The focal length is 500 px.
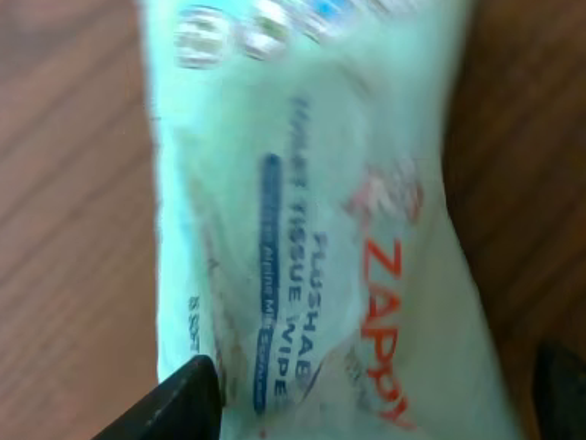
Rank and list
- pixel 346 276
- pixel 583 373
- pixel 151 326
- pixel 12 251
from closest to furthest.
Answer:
pixel 583 373 < pixel 346 276 < pixel 151 326 < pixel 12 251

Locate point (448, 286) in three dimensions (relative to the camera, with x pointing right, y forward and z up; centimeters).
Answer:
(3.1, 9.4, -1.3)

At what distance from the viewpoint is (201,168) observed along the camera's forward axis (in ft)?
0.340

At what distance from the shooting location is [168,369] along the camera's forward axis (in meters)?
0.109

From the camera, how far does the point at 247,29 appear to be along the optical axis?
10.3cm

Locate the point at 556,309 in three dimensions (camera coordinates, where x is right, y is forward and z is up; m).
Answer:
(0.054, 0.096, -0.019)

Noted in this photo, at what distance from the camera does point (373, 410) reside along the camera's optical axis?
0.300 feet

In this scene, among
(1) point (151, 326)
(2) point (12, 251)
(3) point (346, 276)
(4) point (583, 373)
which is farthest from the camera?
(2) point (12, 251)

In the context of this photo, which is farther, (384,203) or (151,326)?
(151,326)

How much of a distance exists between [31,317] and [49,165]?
5.1 cm

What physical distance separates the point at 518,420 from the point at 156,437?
2.78 inches

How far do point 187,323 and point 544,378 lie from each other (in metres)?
0.069

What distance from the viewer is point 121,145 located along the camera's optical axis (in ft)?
0.530

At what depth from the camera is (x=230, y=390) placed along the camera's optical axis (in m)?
0.097

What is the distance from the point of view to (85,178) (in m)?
0.169

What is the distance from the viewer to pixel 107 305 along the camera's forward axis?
16.1 cm

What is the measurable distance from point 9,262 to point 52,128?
49 mm

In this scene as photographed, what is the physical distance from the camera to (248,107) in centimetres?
10.0

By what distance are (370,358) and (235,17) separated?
75mm

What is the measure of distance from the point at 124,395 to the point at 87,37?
0.376 ft

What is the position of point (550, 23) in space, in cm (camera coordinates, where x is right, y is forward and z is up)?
(5.5, 9.9, 4.2)

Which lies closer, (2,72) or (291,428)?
(291,428)
